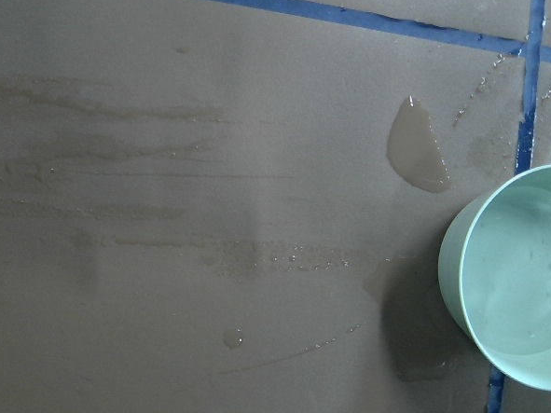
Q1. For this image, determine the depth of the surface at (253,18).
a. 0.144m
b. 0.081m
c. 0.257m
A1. c

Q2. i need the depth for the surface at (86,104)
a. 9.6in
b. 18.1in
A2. a

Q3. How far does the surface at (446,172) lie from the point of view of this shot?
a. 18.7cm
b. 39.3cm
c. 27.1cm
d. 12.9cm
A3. c

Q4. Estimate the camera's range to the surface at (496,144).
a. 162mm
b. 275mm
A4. b

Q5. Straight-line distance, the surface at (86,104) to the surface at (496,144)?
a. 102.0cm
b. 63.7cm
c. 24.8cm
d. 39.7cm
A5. c

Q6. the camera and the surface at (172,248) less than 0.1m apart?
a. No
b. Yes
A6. a

